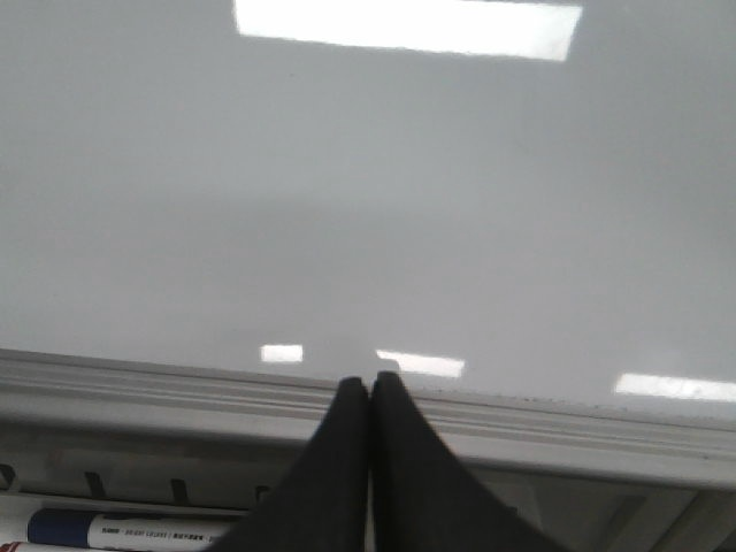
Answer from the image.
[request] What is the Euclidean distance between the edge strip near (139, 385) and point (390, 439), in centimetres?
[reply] My estimate is 10.8 centimetres.
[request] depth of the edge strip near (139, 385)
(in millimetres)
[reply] 168 millimetres.
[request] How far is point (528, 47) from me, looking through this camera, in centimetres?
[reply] Its depth is about 18.4 centimetres.
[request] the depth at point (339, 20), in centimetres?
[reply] 18.0 centimetres.
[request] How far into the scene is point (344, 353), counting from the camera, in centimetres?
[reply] Looks like 17.9 centimetres.
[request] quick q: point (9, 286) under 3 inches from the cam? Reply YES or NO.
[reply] NO.
